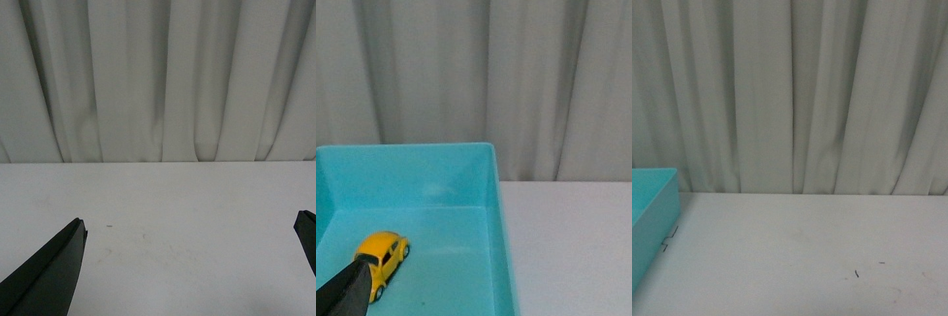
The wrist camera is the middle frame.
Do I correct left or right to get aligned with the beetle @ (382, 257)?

left

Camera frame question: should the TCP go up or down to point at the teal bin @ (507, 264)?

down

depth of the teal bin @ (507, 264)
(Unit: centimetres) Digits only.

30

